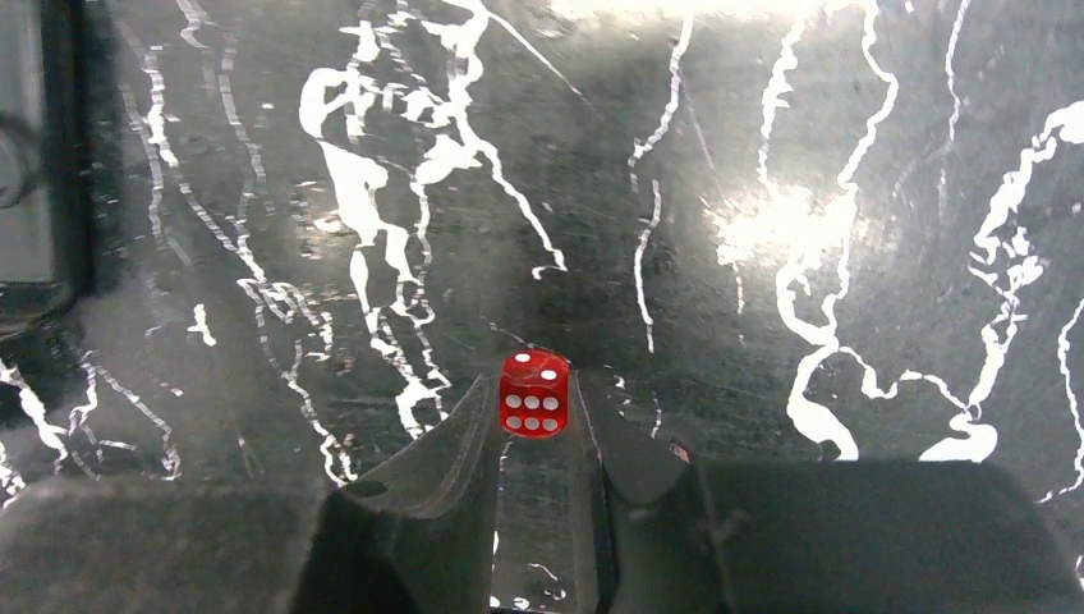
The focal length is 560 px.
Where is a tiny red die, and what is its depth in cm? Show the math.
Pixel: (532, 402)
Edges: (532, 438), (535, 349)
Span in pixels = sqrt((535 - 532)^2 + (438 - 349)^2) = 89 px
Actual span ≈ 2.4 cm
Depth = focal length * actual span / span in pixels = 560 * 2.4 / 89 = 15.1 cm
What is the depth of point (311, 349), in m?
0.20
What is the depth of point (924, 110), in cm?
13.9
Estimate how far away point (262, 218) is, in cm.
17.9
